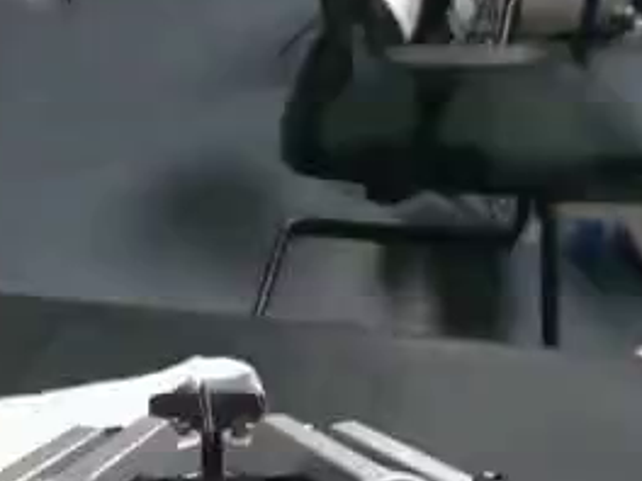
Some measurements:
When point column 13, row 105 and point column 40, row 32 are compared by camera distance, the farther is point column 40, row 32.
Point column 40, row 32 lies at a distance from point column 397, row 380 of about three hundred sixty-three centimetres.
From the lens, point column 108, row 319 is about thirty-nine centimetres away.
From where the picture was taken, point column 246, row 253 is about two hundred three centimetres away.
